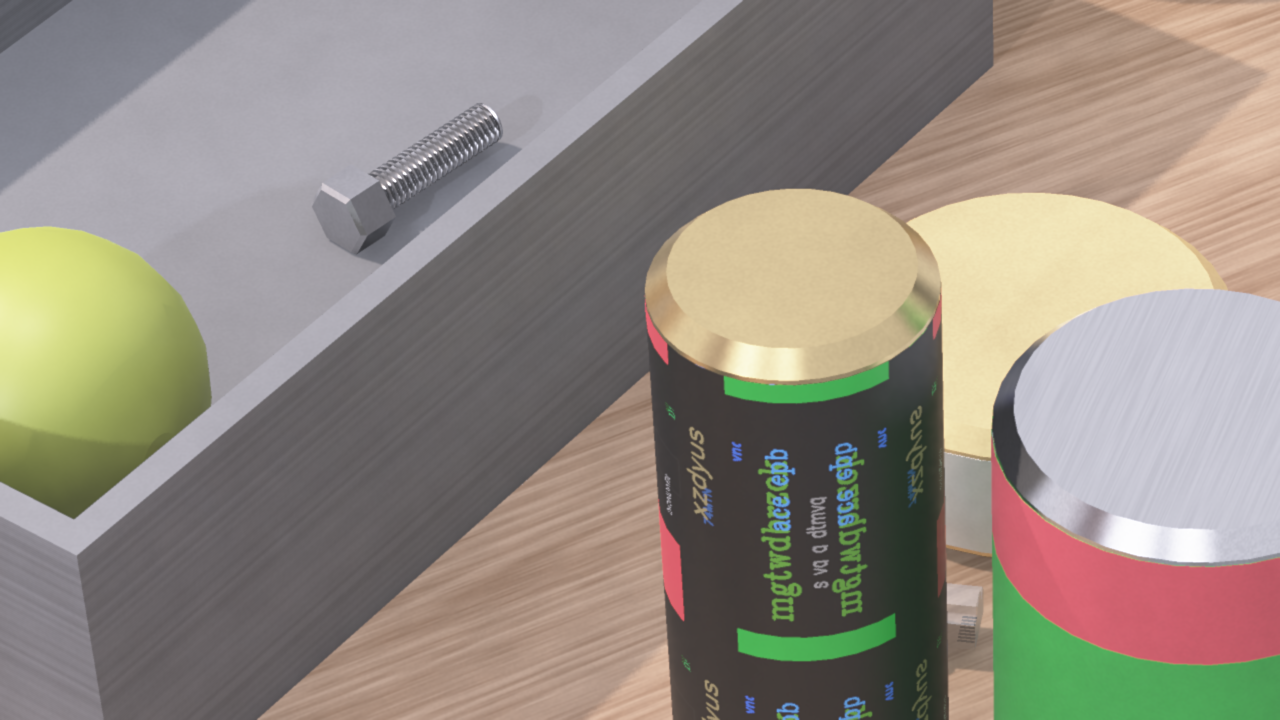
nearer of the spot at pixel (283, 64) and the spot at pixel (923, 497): spot at pixel (923, 497)
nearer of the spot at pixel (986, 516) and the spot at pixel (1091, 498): spot at pixel (1091, 498)
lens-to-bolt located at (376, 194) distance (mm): 1132
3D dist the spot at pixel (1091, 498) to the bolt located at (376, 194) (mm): 272
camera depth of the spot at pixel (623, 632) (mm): 1045
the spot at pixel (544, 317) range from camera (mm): 1064
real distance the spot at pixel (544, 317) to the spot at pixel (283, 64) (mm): 155
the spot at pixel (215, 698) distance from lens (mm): 1016
